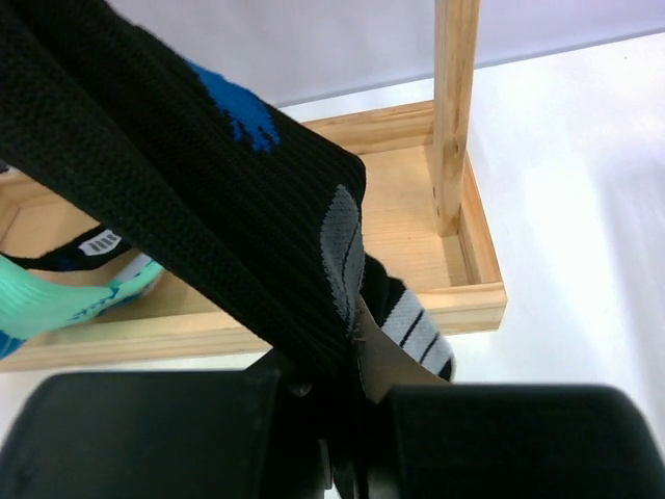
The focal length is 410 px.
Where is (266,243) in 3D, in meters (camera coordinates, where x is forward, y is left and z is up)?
(0.081, 0.014, 0.001)

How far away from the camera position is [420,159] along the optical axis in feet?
1.442

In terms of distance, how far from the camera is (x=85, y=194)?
2.26 inches

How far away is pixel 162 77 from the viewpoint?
7.3cm

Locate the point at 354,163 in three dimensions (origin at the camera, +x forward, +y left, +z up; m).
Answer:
(0.124, -0.005, 0.026)

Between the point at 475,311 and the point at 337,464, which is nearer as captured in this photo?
the point at 337,464

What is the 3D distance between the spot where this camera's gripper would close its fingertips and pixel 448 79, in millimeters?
171

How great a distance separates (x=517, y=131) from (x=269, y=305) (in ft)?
1.461

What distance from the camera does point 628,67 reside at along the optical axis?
46.6 cm

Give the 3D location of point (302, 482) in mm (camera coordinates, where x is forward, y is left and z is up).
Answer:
(59, 5, -34)

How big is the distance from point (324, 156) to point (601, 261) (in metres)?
0.322

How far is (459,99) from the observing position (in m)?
0.257

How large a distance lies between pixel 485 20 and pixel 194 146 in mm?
545

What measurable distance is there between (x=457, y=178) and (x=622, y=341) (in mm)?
174

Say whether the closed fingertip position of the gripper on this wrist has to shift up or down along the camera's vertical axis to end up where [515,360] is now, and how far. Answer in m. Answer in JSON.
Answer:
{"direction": "down", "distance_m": 0.065}

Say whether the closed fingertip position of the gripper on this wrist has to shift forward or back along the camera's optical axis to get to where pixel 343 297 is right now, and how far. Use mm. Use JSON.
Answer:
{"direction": "back", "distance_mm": 50}

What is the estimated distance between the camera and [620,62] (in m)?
0.473

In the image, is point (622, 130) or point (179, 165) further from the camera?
point (622, 130)

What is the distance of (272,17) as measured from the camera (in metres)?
0.483

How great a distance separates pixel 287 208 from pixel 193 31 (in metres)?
0.504

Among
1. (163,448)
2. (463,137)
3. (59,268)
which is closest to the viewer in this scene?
(163,448)

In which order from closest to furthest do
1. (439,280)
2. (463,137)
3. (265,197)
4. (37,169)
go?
(37,169), (265,197), (463,137), (439,280)

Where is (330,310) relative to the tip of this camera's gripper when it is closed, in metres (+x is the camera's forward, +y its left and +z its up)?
(-0.058, 0.002, 0.006)

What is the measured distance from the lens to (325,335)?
3.44 inches

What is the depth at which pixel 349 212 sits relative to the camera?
114 mm

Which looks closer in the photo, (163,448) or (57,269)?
(163,448)

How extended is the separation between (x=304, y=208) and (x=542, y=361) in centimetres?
28.1
